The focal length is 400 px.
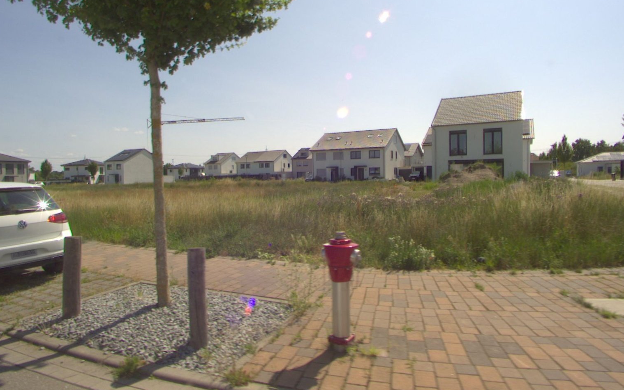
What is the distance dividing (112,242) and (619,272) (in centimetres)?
931

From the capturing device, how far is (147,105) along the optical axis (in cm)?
418

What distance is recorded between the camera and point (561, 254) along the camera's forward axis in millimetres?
6519

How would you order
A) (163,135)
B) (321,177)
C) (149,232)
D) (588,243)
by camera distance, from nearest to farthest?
1. (163,135)
2. (588,243)
3. (149,232)
4. (321,177)

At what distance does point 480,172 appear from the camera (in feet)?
105

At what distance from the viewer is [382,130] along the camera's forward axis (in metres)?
75.1

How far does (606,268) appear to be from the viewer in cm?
623

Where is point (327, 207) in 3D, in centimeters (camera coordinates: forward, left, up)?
(1757, -64, -53)

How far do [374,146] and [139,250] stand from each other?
209ft

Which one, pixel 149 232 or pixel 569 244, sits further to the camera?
pixel 149 232

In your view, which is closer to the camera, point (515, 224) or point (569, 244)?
point (569, 244)

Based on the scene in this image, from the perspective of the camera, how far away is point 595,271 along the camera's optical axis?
6073 millimetres

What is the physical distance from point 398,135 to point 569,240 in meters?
71.0

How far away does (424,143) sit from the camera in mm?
65823

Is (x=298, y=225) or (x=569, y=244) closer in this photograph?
(x=569, y=244)

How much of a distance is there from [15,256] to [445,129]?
4010 centimetres

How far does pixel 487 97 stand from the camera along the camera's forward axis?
143 ft

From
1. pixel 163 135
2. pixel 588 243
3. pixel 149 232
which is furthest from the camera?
pixel 149 232

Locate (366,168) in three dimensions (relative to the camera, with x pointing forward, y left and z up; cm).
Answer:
(7063, -941, 448)

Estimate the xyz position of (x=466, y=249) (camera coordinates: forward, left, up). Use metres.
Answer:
(6.98, -2.60, -0.89)

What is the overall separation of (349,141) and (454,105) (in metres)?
30.8

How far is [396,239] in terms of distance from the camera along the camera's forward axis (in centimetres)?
736

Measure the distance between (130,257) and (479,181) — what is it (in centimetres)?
2560
